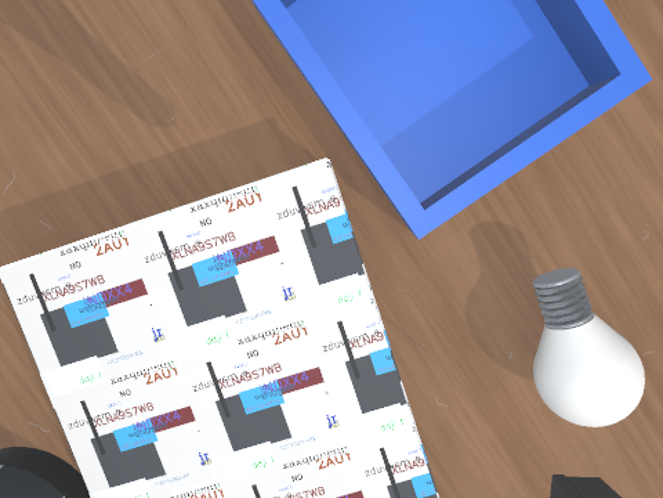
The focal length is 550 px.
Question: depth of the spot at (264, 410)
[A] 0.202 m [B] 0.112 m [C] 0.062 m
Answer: A

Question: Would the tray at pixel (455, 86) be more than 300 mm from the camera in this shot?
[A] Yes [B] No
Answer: B

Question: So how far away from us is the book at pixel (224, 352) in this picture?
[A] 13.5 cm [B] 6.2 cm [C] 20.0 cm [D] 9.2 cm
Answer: C

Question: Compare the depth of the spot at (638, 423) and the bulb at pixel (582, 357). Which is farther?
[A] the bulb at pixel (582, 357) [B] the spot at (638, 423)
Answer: B

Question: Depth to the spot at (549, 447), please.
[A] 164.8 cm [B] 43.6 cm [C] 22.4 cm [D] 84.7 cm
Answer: C

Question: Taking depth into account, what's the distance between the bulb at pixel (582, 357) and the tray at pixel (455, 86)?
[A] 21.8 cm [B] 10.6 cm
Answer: B

